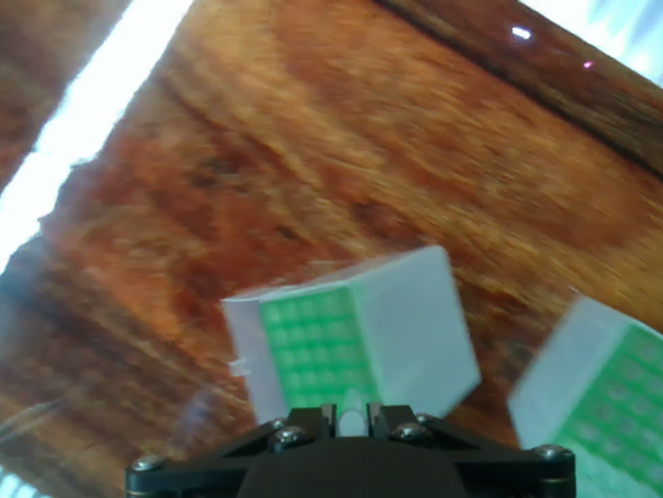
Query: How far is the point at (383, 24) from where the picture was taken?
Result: ~49.5cm
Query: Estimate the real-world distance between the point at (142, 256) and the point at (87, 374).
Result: ~12.0cm
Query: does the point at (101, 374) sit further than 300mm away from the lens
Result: yes
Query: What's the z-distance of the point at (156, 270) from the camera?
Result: ~55.5cm
